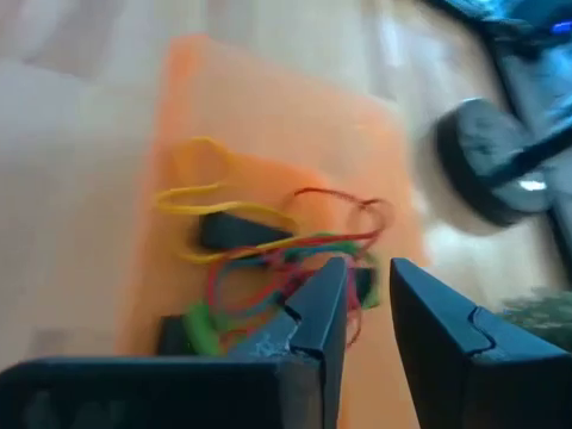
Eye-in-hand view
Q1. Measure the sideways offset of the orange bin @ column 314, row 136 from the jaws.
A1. 0.030 metres left

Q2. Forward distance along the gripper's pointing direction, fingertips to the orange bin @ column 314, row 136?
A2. 0.185 metres

